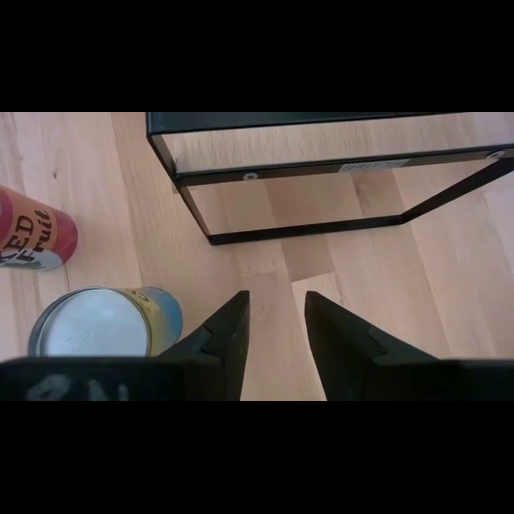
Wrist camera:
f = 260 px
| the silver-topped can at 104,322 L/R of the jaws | left |
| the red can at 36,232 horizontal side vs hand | left |
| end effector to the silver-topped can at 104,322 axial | 3.3 cm |
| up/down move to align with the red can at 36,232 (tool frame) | 0.3 cm up |
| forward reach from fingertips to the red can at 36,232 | 9.9 cm |
